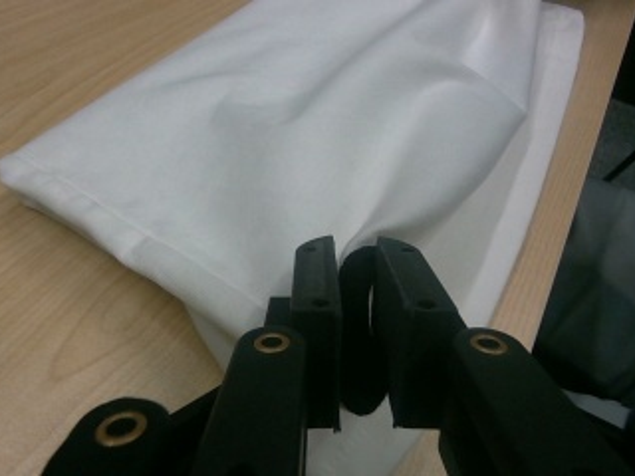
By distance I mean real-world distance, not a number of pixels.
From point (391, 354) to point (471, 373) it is 2.2 cm.
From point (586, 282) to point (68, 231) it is 35.9 cm.
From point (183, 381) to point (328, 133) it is 10.2 cm.
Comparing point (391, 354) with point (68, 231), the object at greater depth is point (68, 231).
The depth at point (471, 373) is 6.1 cm.
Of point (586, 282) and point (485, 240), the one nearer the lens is point (485, 240).
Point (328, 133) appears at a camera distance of 16.6 cm.
